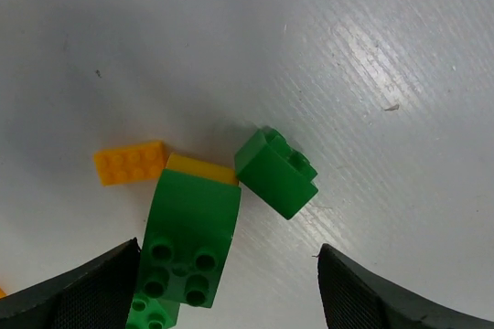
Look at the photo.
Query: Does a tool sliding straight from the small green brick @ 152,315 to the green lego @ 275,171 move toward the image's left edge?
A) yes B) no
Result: B
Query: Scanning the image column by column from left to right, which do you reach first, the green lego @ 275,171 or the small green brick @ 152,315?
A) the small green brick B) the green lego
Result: A
